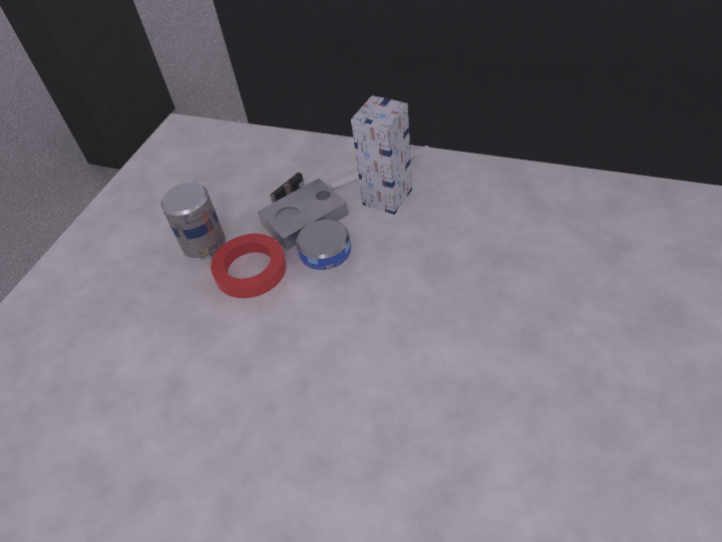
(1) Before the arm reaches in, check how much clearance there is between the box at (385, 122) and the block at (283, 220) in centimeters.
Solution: 3.1
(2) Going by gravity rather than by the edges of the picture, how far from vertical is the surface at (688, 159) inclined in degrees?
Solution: 0
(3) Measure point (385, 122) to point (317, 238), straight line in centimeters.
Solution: 20.5
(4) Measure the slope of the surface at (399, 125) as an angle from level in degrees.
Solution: 90
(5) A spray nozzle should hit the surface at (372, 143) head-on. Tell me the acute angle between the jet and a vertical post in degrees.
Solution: 90
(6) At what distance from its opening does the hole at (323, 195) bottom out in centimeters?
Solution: 1.0
